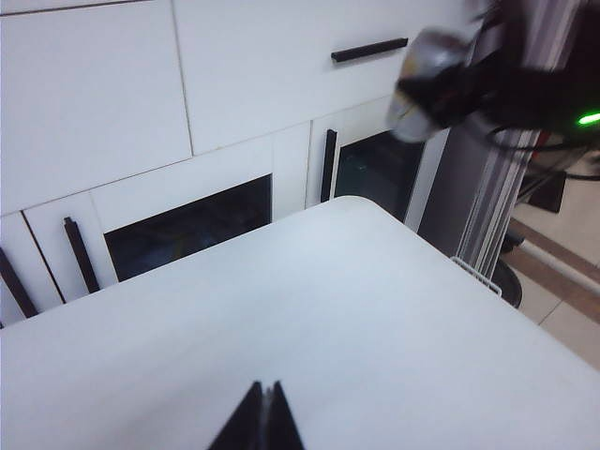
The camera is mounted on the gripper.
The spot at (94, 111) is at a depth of 17.5 in.
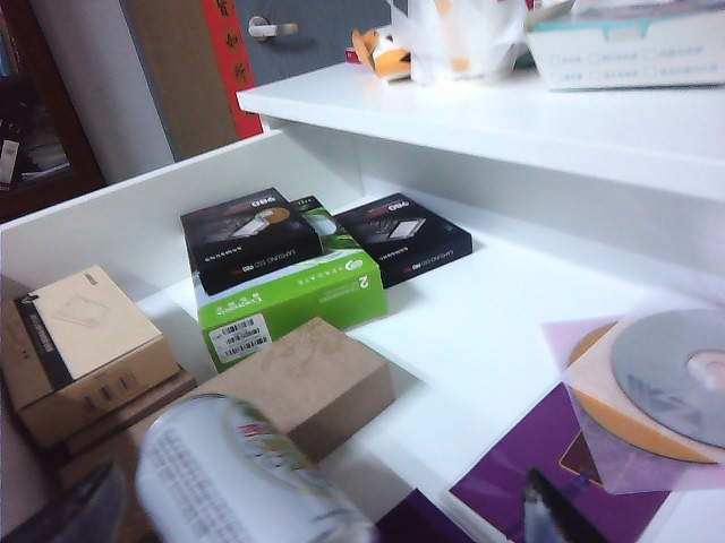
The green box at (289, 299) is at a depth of 15.0 in.
